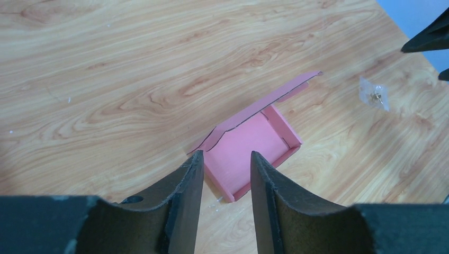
Question: Compute the distance along the gripper's forward axis from the finger tips to the pink box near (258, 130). I need it in m.
Answer: 0.125

Question: Work out how far left or right the pink box is from the claw. I need it in m.
Answer: right by 0.043

